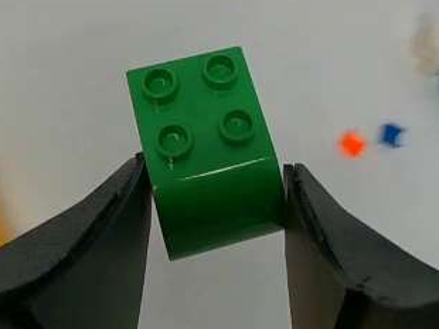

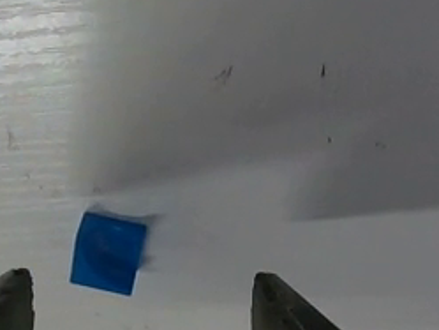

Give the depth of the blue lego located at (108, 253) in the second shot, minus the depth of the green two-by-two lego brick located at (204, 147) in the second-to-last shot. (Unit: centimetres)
3.4 cm

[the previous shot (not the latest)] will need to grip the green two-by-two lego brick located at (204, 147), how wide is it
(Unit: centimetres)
3.1 cm

